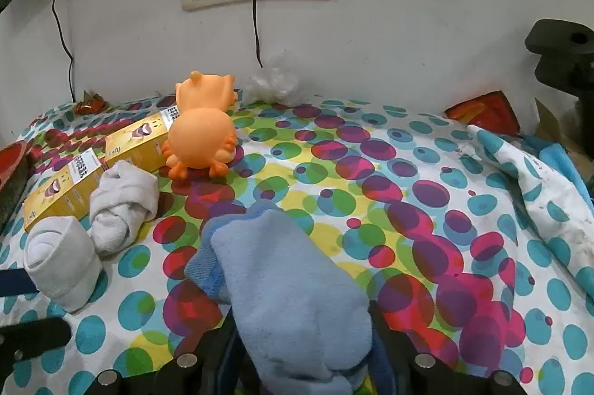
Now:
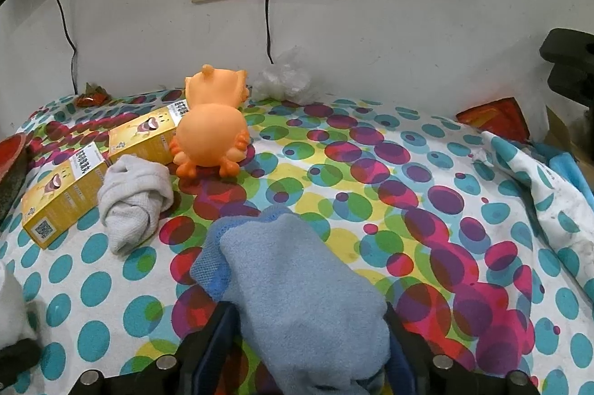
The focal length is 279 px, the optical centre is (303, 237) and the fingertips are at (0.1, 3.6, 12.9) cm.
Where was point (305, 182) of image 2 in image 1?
[290, 181]
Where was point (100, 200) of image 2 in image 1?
[91, 206]
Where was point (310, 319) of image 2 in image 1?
[282, 310]
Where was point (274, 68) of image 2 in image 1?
[263, 72]
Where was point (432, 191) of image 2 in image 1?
[417, 185]
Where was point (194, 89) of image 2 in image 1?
[184, 94]
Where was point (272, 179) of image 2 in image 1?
[259, 178]
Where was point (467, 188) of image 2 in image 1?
[453, 181]
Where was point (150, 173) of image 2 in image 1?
[133, 185]
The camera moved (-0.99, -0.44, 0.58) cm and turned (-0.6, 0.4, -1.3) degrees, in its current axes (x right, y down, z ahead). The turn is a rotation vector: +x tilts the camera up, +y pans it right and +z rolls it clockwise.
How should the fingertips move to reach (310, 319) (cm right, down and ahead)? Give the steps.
In image 1: (282, 310)
Lens distortion: small
Corrected for the turn = (282, 310) rotated by (0.6, -0.4, 1.3) degrees = (278, 306)
Parallax in x = 278 - 310 = -32 px
Pixels from centre = 278 - 303 = -25 px
Depth = (focal length * move right - pixels from centre * move ahead) / parallax = (279 * (-0.99) - (-25) * 0.58) / (-32) = (-276.21 - (-14.5)) / (-32) = -261.71 / (-32) = 8.2 cm
Right of the camera = (x - centre x) * depth / focal length = (310 - 303) * 8.2 / 279 = 0.2 cm
Down from the camera = (y - centre y) * depth / focal length = (319 - 237) * 8.2 / 279 = 2.4 cm
From the fingertips = (right, down, depth) - fingertips = (0.2, 2.4, 8.2) - (0.1, 3.6, 12.9) = (0.1, -1.2, -4.7) cm
Between the fingers? no
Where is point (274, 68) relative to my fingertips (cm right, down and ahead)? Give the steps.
In image 1: (263, 72)
Lens distortion: too large to triangulate
Estimated depth: about 24.5 cm
Right of the camera: about -3.0 cm
Down from the camera: about -17.2 cm
From the fingertips = (right, down, depth) - fingertips = (-3.0, -17.2, 24.5) - (0.1, 3.6, 12.9) = (-3.1, -20.8, 11.6) cm
Between the fingers? no
